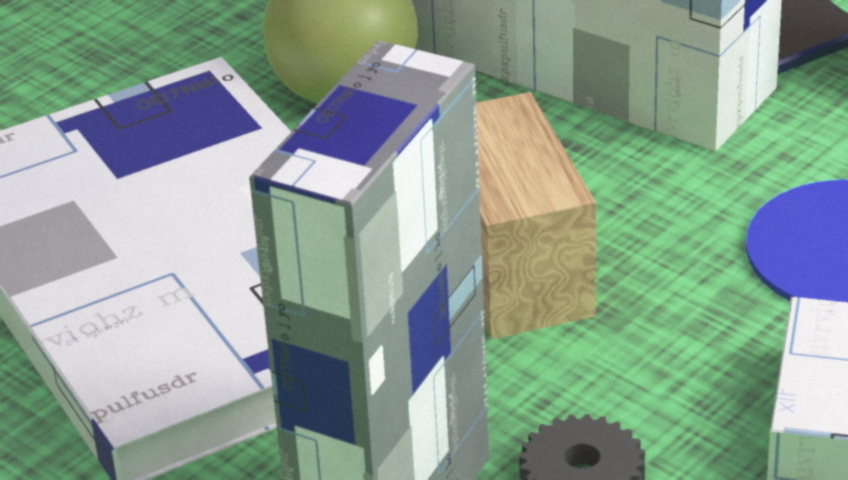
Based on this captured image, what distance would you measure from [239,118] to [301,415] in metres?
0.285

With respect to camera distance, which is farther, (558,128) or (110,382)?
(558,128)

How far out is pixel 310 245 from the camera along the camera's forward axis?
765 millimetres

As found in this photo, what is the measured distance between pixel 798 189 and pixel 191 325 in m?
0.281

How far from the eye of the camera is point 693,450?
36.21 inches

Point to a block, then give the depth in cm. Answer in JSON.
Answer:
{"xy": [532, 222], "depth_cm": 94.7}

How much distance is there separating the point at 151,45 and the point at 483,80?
17.0 cm

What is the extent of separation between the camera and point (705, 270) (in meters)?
1.008

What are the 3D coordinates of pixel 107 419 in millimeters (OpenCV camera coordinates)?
(-123, 70, 915)

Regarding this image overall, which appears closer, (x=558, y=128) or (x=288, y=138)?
(x=288, y=138)

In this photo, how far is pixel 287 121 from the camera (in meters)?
1.111

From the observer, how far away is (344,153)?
2.517 ft

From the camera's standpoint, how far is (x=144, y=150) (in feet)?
3.469

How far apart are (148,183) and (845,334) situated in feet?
1.034

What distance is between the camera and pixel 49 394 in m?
0.963

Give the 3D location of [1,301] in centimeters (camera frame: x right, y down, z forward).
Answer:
(-17.9, 2.6, 99.2)

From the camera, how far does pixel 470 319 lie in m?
0.864
